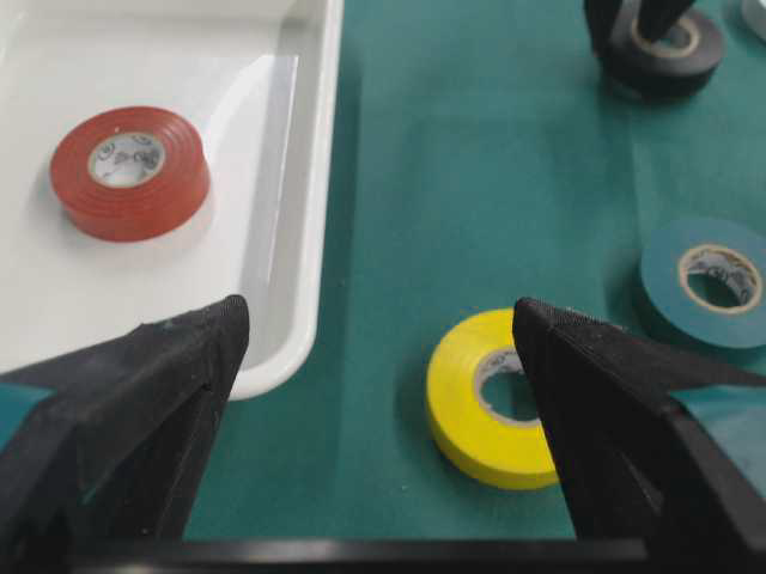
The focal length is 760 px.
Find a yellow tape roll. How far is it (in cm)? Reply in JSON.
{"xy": [504, 451], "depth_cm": 29.6}
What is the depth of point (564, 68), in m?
0.45
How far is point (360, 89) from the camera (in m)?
0.43
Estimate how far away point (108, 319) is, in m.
0.35
